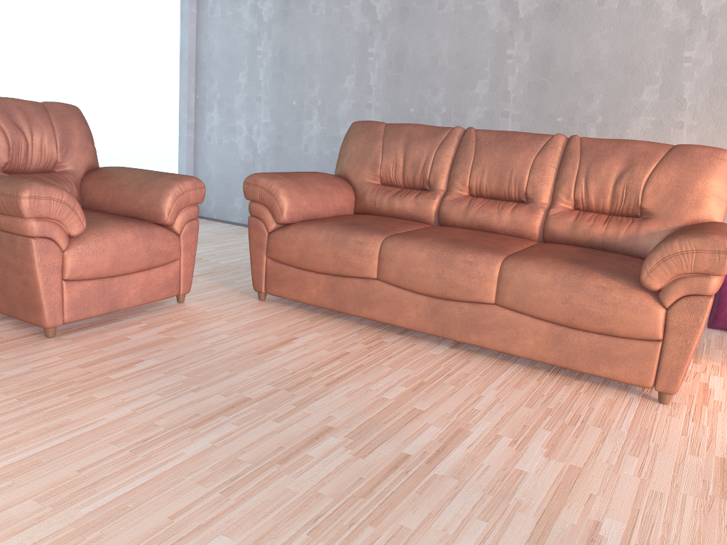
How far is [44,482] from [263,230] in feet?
5.85

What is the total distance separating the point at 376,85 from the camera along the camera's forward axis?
4.64 m

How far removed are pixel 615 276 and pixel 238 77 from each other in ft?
12.7

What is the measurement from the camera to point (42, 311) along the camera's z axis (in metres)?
2.44

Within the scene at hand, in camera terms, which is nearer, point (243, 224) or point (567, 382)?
point (567, 382)

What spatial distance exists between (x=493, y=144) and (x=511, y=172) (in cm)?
20

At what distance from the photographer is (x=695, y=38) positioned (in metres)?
3.59

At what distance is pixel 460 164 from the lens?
3.32 meters

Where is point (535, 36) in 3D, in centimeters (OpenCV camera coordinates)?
(110, -151, 402)

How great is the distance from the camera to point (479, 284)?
260 centimetres

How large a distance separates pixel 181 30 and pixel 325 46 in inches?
56.8

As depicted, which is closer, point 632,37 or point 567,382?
point 567,382

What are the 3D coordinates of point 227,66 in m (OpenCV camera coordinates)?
(-1.15, -1.74, 5.32)

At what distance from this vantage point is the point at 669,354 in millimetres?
2284

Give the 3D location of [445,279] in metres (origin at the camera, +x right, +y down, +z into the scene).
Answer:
(0.35, 0.03, 2.67)

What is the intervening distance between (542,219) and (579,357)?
33.6 inches

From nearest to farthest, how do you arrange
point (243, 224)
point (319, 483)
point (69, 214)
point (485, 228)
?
1. point (319, 483)
2. point (69, 214)
3. point (485, 228)
4. point (243, 224)

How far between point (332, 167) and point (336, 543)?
150 inches

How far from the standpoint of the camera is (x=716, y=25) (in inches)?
139

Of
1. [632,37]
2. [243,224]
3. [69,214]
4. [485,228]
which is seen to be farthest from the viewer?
[243,224]

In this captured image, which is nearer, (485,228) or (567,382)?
(567,382)

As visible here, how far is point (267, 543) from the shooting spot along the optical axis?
140 cm

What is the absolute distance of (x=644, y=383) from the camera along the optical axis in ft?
7.70
